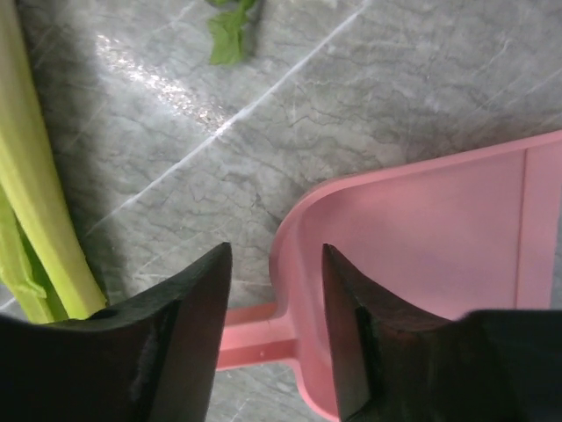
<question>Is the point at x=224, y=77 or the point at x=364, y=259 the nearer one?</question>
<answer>the point at x=224, y=77</answer>
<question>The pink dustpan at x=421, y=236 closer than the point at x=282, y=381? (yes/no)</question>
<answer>yes</answer>
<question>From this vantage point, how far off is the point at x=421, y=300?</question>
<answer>17.5 centimetres</answer>
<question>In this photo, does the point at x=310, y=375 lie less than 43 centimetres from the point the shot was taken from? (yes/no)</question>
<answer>yes</answer>
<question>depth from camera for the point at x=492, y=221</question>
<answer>15.3 centimetres</answer>
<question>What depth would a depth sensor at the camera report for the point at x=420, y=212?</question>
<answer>15.6 centimetres</answer>
